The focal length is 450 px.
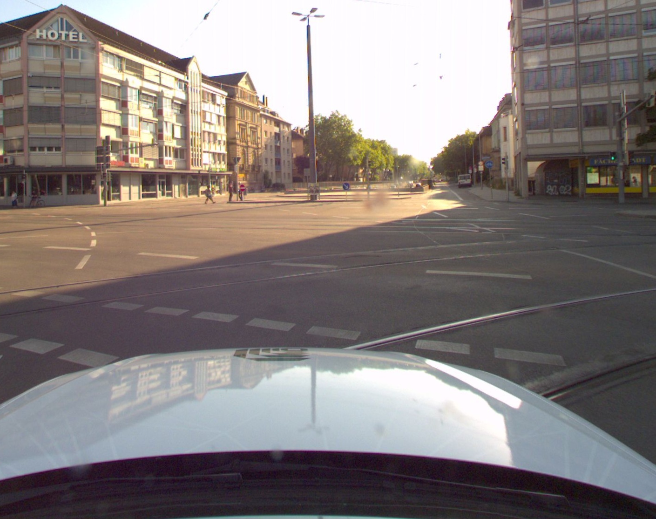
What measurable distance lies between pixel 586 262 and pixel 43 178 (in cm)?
4564

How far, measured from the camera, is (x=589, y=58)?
3345cm

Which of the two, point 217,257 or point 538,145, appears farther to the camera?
point 538,145

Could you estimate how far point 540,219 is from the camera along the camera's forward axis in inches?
691

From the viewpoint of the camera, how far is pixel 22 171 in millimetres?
38265

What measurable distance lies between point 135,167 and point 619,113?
141ft

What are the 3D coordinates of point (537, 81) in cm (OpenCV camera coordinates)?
(1548, -1326, 3469)

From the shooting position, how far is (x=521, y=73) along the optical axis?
34.9m

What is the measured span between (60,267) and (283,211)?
15821 millimetres

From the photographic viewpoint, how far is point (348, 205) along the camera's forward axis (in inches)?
1098

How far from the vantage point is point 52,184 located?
4802cm

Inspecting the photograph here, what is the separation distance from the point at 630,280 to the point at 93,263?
8.88 meters

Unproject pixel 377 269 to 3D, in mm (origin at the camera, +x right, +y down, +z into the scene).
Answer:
(779, 135, 8042)

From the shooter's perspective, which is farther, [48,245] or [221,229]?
[221,229]

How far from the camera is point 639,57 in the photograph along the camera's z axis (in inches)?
1286

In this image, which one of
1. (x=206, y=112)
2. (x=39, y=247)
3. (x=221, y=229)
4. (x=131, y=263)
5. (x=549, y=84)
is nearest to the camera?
(x=131, y=263)

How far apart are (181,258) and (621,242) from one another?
32.2ft

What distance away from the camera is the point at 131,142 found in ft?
152

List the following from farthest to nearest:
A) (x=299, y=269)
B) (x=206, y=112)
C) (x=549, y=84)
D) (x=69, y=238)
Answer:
(x=206, y=112)
(x=549, y=84)
(x=69, y=238)
(x=299, y=269)

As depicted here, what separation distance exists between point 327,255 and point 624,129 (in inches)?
1141

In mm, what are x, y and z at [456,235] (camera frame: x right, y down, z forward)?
(3318, -727, 12846)

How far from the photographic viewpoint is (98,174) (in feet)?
139

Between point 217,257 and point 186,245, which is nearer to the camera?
point 217,257
